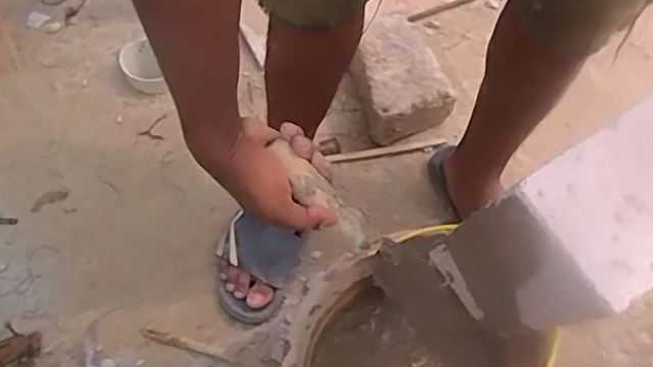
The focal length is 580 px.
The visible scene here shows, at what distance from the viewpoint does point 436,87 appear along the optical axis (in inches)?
40.48

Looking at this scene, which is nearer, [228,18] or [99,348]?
[228,18]

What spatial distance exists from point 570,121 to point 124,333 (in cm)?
87.7

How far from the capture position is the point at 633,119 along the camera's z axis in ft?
1.31

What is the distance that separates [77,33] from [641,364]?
119.4cm

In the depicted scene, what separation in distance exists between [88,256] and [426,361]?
0.56 metres

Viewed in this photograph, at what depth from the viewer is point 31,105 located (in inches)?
43.98

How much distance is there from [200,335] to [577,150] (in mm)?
655

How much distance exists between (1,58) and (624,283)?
1175 mm

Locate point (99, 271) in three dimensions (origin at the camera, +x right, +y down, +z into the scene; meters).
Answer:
(-0.368, 0.143, 0.930)

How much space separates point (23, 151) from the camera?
1.04m

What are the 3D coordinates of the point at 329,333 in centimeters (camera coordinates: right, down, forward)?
(0.3, 20.9, 79.8)

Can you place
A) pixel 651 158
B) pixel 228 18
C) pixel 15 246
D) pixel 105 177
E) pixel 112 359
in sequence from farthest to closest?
pixel 105 177, pixel 15 246, pixel 112 359, pixel 228 18, pixel 651 158

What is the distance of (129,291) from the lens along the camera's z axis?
0.91m

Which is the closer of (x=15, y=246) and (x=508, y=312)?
(x=508, y=312)

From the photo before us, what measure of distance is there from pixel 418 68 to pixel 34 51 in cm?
75.7

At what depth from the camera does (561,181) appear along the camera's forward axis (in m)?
0.37

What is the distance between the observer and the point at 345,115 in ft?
3.71

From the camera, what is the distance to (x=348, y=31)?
0.75 m

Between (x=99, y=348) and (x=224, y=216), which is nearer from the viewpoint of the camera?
(x=99, y=348)

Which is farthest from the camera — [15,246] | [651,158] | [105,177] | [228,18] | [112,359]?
[105,177]

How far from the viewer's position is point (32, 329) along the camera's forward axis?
2.813 ft

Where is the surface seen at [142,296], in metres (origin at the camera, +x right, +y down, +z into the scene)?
(-0.290, 0.178, 0.907)
